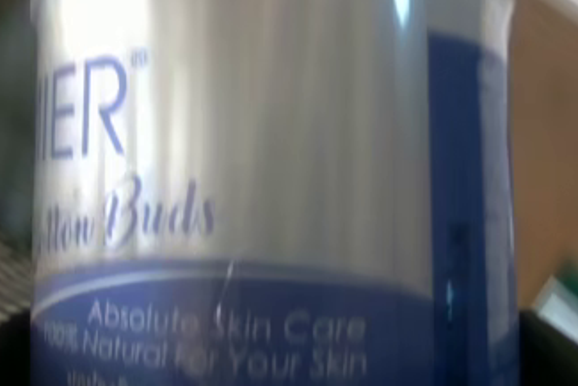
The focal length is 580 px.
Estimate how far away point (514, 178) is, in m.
0.564
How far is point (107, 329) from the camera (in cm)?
6.9
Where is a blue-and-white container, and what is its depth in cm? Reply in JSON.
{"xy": [276, 251], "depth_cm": 6.6}
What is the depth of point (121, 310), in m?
0.069
